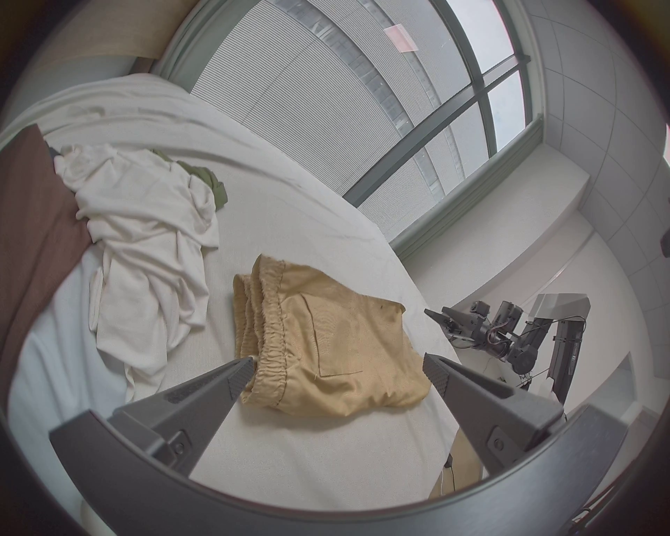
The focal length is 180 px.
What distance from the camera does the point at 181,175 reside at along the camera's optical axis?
19.6 cm

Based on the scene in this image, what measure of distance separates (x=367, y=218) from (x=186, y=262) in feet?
4.90

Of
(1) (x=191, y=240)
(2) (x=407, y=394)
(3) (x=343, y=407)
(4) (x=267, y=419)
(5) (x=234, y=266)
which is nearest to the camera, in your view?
(4) (x=267, y=419)

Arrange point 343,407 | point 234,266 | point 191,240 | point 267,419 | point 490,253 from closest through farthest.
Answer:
point 267,419, point 191,240, point 343,407, point 234,266, point 490,253

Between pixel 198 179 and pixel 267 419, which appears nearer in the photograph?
pixel 267 419

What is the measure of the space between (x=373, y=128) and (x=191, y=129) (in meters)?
1.18

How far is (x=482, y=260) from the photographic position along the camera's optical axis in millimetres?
1581

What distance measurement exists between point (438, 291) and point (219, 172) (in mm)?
2123

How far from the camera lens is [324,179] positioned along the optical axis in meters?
1.28

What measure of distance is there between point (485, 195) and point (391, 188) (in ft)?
4.20

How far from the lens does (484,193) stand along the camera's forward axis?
62.17 inches

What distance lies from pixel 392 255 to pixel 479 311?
93.7 cm

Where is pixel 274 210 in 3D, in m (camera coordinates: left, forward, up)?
(0.143, 0.413, 0.140)

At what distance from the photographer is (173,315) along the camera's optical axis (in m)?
0.12

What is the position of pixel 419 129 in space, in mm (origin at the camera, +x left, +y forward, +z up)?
(-674, 1116, 1089)

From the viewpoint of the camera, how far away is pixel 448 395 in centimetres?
6.2

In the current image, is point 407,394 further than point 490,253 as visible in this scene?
No

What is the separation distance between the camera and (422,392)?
32.0 cm

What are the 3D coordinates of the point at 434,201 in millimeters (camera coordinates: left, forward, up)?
(-1031, 1642, 682)

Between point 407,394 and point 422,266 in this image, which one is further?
point 422,266

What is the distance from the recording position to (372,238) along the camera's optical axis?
105.6 centimetres

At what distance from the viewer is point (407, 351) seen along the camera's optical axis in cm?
43.1

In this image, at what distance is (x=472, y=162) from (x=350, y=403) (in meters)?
2.20
